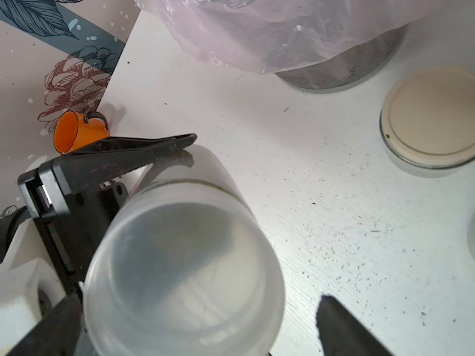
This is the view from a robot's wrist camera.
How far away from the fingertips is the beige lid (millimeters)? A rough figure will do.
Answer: 262 millimetres
